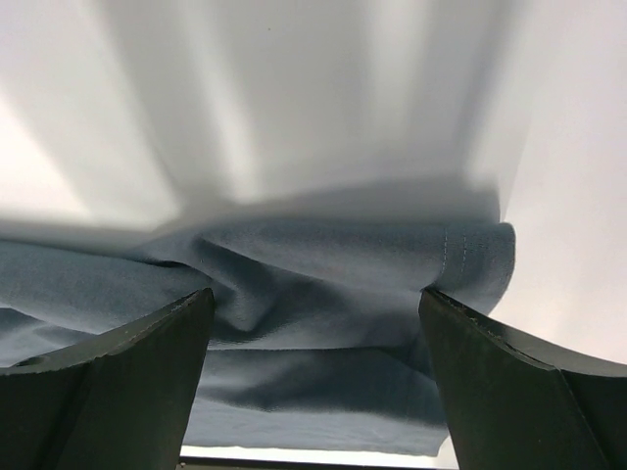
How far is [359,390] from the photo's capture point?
179 millimetres

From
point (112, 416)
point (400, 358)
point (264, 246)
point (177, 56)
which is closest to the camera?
point (112, 416)

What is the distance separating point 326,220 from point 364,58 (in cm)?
6.0

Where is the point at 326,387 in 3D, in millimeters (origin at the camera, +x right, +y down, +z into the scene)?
(6, 68, 181)

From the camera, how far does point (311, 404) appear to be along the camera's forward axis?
18.1 centimetres

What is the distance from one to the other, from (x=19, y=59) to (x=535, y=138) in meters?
0.150

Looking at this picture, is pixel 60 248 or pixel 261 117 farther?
pixel 60 248

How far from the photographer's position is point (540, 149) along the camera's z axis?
0.392 feet

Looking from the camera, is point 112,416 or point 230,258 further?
point 230,258

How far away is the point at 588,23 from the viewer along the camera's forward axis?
0.308ft

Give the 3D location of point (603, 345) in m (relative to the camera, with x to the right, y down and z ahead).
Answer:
(0.151, 0.053, 0.199)

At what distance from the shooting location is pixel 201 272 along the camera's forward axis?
0.147 metres

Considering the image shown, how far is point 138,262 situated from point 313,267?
0.229ft

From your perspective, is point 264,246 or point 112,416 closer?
point 112,416

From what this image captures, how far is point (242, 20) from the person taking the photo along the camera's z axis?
0.096m

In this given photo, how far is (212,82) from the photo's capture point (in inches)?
4.26

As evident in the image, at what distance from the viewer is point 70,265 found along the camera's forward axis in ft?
0.496

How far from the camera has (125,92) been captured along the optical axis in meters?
0.112

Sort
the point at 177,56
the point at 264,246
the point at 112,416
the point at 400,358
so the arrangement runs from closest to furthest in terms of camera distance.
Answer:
the point at 112,416, the point at 177,56, the point at 264,246, the point at 400,358

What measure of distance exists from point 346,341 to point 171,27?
13.4cm

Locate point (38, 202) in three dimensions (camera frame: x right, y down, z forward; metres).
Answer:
(-0.104, -0.015, 0.146)

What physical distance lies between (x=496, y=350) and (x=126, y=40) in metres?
0.121

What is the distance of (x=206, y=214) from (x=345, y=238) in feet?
0.177
